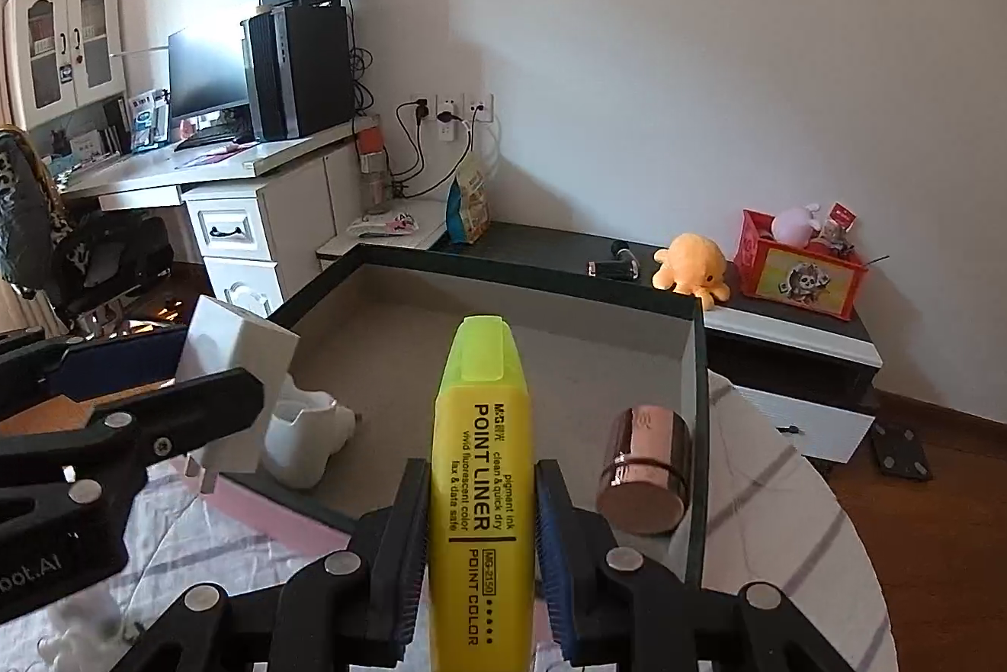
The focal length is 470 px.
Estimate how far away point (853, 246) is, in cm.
96.6
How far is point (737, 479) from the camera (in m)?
0.249
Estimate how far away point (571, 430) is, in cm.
28.7
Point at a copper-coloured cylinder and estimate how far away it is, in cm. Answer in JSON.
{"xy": [643, 471], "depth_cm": 20.8}
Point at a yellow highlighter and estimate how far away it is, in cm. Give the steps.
Location: (482, 506)
Edge pixels: (429, 496), (535, 498)
Span in the image = √((535 - 429)² + (498 - 496)²) = 106 px
True span ≈ 2.5 cm
Distance from the camera = focal length · true span / span in the image = 470 · 2.5 / 106 = 11.1 cm
